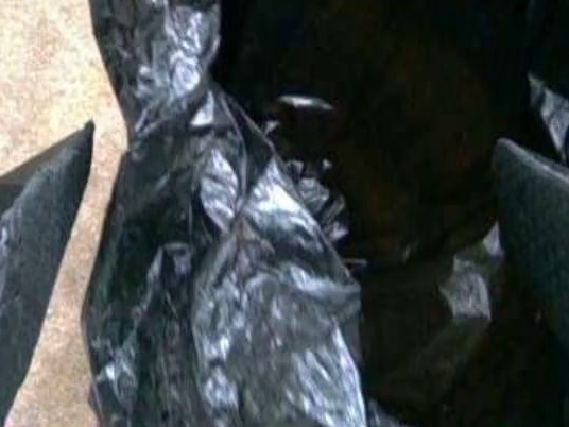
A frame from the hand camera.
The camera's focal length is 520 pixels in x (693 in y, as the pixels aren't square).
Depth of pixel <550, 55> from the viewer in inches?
8.7 inches.
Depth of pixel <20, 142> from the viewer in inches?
14.1 inches.
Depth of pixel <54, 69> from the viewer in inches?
15.1 inches.
